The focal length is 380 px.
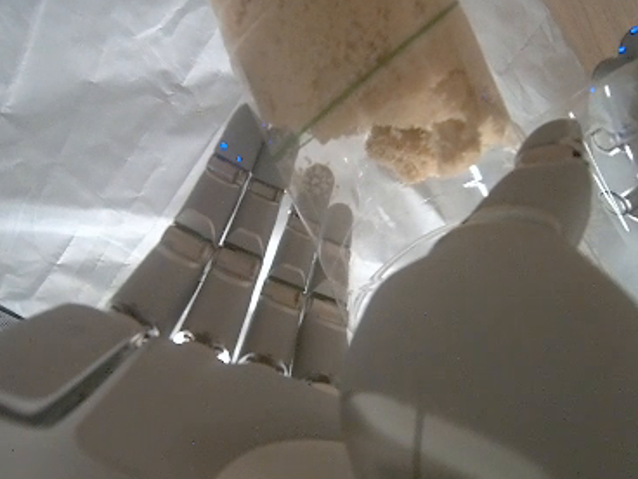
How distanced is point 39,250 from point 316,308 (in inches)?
26.52

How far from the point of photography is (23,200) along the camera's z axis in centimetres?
54.7

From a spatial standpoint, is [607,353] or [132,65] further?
[132,65]

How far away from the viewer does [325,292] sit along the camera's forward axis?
0.419 ft

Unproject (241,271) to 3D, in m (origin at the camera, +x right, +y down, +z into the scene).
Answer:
(-0.025, 0.010, 0.119)

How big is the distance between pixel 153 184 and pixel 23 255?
0.29 meters

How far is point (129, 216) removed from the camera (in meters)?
0.56

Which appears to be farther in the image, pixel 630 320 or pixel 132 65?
pixel 132 65

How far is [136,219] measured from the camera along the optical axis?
55.9 centimetres

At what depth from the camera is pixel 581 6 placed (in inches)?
17.96

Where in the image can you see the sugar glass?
(358, 54)

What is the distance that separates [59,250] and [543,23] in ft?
2.51

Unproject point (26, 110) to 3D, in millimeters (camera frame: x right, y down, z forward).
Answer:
(-400, -162, 509)

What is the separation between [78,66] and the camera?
1.618 feet

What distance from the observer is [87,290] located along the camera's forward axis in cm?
63.8

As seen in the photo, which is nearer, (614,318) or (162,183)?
(614,318)

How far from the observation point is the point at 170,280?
10.6 cm

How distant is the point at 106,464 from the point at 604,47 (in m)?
0.60
